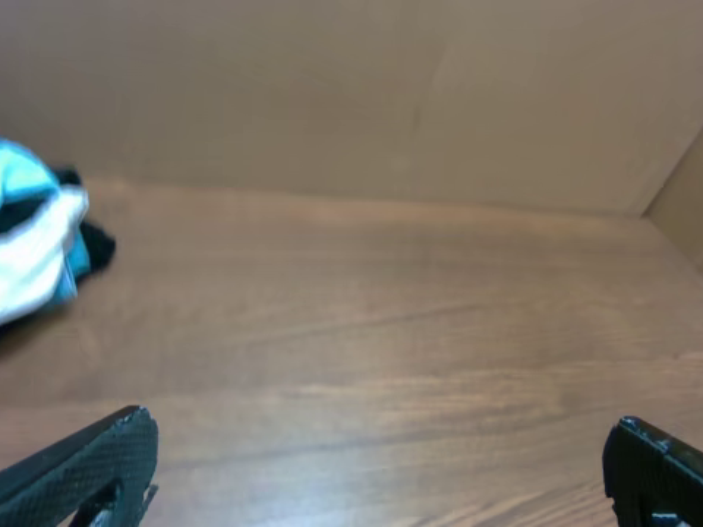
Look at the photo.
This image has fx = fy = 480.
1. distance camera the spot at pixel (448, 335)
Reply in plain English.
Maybe 67.7 cm.
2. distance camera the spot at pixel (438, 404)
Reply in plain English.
Maybe 59.0 cm.
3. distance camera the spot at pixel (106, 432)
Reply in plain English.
Maybe 8.2 cm.
